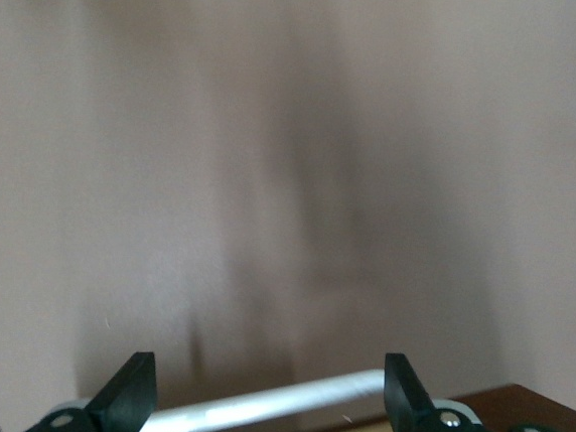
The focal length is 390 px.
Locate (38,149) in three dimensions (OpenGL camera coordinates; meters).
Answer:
(-0.205, 0.055, -0.321)

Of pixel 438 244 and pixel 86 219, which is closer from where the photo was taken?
pixel 86 219

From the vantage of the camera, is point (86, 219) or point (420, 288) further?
point (420, 288)

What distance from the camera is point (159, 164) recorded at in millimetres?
329

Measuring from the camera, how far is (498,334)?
1.133 feet

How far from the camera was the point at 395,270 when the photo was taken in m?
0.342

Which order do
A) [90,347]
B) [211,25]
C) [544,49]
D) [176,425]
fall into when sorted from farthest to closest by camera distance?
[544,49], [211,25], [90,347], [176,425]

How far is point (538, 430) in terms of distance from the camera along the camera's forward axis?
0.307 feet

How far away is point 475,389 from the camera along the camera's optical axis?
339 mm

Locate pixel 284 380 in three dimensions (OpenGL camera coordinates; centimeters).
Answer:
(-0.3, -13.7, -32.5)

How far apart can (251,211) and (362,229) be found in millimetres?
98

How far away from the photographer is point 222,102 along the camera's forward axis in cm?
33.8

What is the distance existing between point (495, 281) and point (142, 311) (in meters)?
0.310

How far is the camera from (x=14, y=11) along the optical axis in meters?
0.327

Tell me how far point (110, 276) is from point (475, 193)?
32.6 cm

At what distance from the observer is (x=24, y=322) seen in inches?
12.23

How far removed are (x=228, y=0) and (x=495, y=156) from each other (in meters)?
0.282

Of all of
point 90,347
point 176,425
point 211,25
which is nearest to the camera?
point 176,425

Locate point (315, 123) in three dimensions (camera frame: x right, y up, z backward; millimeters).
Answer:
(24, 82, -344)

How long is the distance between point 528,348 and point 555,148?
189mm

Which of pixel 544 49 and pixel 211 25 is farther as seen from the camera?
pixel 544 49

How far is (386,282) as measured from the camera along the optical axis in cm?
34.0

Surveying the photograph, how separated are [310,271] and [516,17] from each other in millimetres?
315
